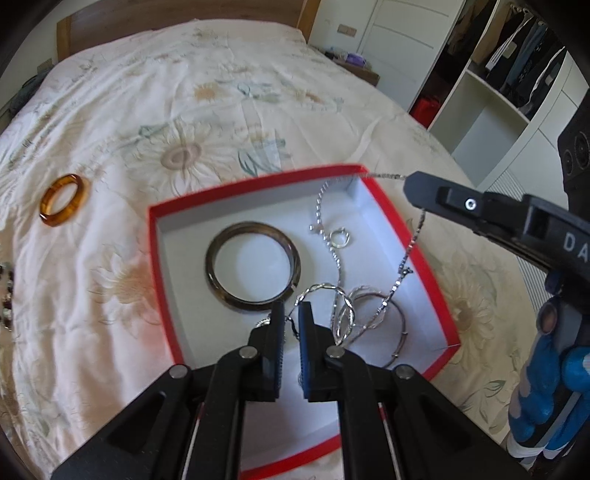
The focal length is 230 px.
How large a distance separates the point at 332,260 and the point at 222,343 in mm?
116

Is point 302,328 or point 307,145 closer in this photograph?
point 302,328

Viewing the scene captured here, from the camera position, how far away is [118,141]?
0.217 m

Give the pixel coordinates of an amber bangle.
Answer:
(63,205)

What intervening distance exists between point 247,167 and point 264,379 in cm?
21.3

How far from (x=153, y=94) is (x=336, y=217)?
0.417 metres

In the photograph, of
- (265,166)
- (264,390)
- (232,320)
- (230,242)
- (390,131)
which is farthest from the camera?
(390,131)

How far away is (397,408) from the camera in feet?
0.169

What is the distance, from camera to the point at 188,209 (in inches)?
6.65

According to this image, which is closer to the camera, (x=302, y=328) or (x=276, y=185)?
(x=302, y=328)

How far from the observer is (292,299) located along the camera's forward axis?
177 millimetres

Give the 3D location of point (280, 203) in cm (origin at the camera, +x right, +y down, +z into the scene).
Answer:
(-1.1, -4.3, 21.3)

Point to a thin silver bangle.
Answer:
(396, 332)

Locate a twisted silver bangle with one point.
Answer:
(325, 286)

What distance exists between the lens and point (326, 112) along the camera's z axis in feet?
1.112

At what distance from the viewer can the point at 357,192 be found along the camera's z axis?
0.231 metres

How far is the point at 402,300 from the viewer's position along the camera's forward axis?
19.4 cm

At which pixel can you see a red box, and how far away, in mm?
(162, 281), 142 mm

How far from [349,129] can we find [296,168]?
0.488 ft

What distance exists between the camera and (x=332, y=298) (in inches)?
7.23

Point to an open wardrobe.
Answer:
(509,74)

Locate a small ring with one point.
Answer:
(341, 238)

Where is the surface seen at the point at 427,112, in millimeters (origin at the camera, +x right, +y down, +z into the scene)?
(897, -902, 1094)
